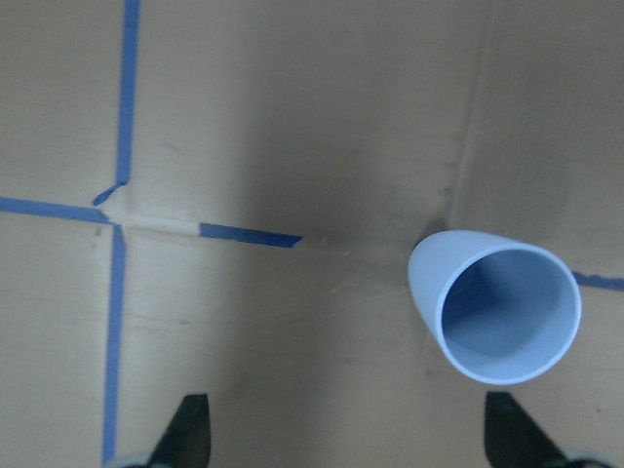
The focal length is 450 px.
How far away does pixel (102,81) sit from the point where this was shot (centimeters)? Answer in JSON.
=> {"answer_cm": 30.5}
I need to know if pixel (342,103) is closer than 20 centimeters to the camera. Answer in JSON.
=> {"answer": false}
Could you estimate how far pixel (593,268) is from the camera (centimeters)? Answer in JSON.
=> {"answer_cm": 34.8}
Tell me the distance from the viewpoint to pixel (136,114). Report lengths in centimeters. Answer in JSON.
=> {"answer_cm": 31.1}
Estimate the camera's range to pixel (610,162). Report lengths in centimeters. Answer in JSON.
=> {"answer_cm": 33.2}
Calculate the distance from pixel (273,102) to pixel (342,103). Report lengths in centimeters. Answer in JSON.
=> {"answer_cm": 4.8}
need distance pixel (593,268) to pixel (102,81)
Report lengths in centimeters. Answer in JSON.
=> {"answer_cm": 38.4}
